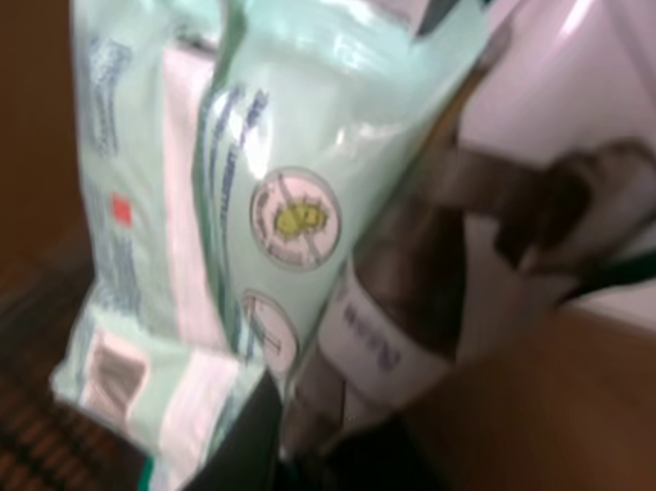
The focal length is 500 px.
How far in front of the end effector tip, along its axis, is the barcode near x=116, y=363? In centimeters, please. Approx. 4.2 cm.
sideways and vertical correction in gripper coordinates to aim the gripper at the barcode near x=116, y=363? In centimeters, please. 5.8 cm to the left, then 3.2 cm down.
